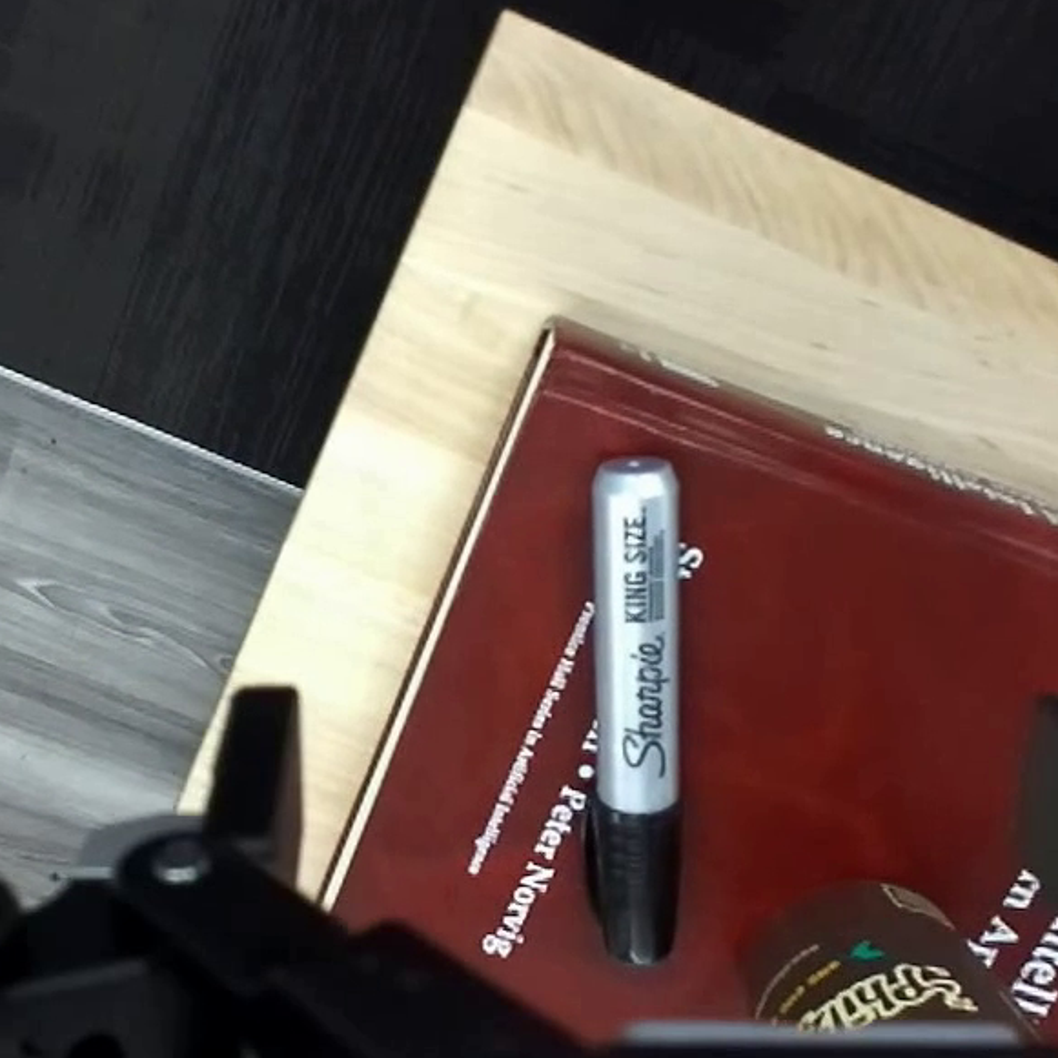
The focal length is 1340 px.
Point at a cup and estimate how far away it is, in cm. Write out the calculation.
Pixel: (853, 975)
Opposite edges: (754, 956), (978, 958)
Span in pixels = √((978 - 754)² + (958 - 956)²) = 224 px
Real span ≈ 5.7 cm
Distance from the camera = focal length × real span / span in pixels = 1340 × 5.7 / 224 = 34.1 cm
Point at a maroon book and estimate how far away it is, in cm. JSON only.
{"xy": [862, 634], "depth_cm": 34.9}
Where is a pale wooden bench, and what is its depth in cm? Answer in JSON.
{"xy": [752, 213], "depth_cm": 35.1}
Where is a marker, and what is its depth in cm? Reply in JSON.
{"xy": [636, 643], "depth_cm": 33.1}
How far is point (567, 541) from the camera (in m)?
0.343
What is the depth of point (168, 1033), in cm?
11.6
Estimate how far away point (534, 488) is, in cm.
33.9
